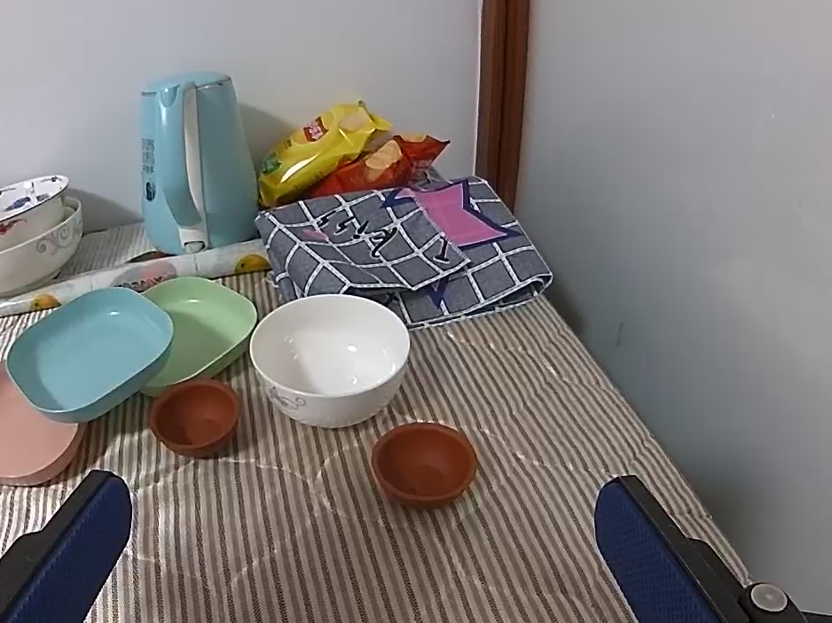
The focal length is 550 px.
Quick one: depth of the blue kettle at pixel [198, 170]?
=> Around 55.9 centimeters.
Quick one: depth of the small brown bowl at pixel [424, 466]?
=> Around 38.0 centimeters.
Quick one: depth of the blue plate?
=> Around 43.5 centimeters.
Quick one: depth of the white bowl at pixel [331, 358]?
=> Around 45.7 centimeters.
